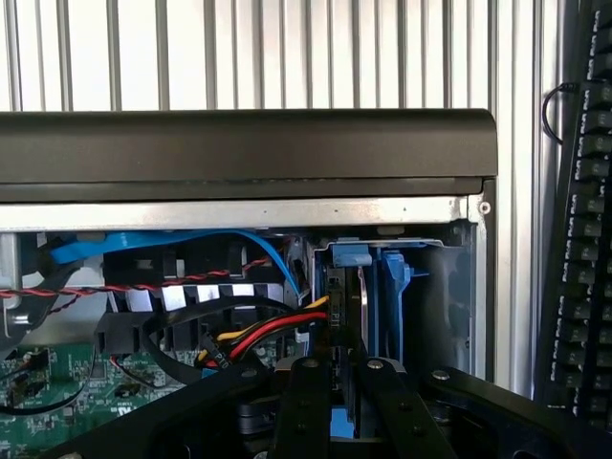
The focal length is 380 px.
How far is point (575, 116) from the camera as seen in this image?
12.41 inches

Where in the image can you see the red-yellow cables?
(273, 331)

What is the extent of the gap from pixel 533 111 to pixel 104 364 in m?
0.426

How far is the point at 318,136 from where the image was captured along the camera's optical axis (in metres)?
0.150

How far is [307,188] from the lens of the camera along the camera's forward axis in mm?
152

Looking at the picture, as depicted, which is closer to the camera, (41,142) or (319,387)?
(319,387)

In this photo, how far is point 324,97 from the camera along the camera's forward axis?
0.325 metres

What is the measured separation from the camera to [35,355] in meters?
0.297

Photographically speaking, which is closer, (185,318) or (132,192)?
(132,192)

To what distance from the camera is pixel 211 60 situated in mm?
319

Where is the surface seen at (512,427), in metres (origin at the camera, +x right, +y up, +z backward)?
(0.045, -0.042, -0.080)

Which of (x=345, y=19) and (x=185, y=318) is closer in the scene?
(x=185, y=318)

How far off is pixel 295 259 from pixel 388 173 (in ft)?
0.290

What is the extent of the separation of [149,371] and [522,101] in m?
0.395

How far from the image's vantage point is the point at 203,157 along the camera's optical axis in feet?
0.487

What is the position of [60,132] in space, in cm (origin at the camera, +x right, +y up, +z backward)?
(-9.6, 4.0, -14.7)

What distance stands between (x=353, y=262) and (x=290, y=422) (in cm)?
9.6

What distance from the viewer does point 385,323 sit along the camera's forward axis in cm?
21.1
